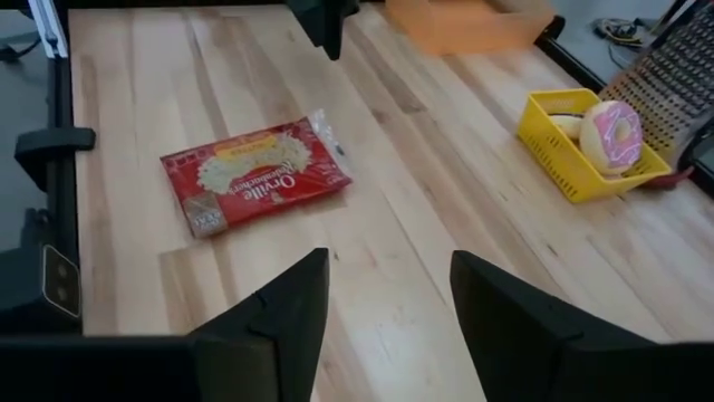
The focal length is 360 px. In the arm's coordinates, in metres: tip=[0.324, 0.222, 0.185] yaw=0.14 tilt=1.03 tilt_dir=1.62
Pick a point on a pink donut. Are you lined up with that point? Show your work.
Pink donut: pixel (613, 132)
Going straight down, the gripper lands at: (329, 394)
Error right in the picture ≈ 0.288 m
Error up in the picture ≈ 0.250 m
Picture right, in the arm's axes = (cos(yaw), sin(yaw)) = (cos(0.14), sin(0.14)) = (0.990, 0.140)
Picture up, in the arm's axes = (-sin(yaw), cos(yaw)) = (-0.140, 0.990)
Move = error right · picture right + error up · picture up = 0.288 · (0.990, 0.140) + 0.250 · (-0.140, 0.990) = (0.250, 0.288) m
New position = tip + move = (0.324, 0.222) + (0.250, 0.288) = (0.574, 0.510) m
Distance to move = √(0.250² + 0.288²) = 0.381 m
Lined up (within 0.02 m)? 0.381 ≥ 0.02, so no
